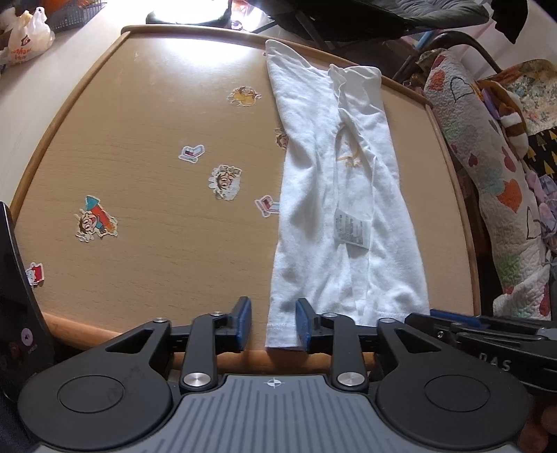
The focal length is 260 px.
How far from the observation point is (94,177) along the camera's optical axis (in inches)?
6.57

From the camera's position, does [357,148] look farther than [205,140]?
Yes

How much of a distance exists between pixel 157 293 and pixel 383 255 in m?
0.180

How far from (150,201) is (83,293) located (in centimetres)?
8.3

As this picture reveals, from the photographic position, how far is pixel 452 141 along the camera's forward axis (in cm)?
75.0

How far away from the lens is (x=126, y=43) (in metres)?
0.223

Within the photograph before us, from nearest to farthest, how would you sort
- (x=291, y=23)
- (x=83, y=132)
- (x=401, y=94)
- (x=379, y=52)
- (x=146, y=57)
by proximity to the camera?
(x=83, y=132) → (x=146, y=57) → (x=401, y=94) → (x=291, y=23) → (x=379, y=52)

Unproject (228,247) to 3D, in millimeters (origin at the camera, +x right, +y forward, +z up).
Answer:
(-33, 180, -4)

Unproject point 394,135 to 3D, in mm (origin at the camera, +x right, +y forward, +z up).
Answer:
(146, 278, 131)

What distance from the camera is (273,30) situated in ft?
3.382

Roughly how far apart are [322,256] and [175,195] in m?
0.118

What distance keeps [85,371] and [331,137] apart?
0.251 m

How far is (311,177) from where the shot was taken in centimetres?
19.7

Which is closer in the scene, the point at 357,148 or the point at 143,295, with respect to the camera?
the point at 143,295

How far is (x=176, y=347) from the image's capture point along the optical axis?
3.57 inches

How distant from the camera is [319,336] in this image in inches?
3.88

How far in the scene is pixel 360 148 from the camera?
0.248 m

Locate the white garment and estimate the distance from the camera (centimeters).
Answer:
(343,195), 21.9 centimeters
